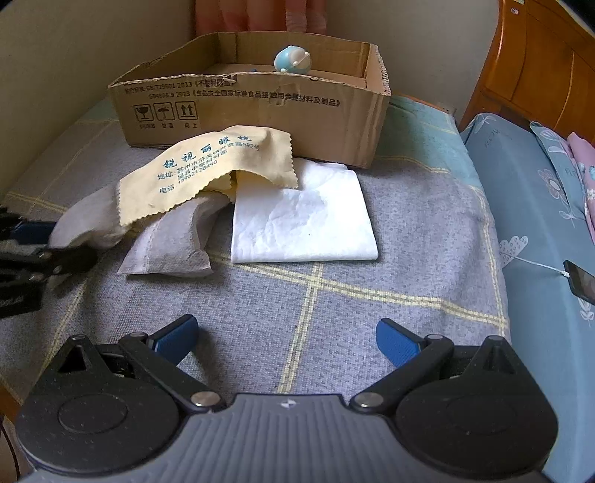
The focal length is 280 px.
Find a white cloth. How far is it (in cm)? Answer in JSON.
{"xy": [321, 220], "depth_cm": 19.1}
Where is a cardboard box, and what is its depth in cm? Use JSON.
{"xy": [201, 87], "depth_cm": 18.8}
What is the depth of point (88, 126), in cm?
28.7
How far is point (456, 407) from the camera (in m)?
0.047
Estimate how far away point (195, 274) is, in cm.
16.0
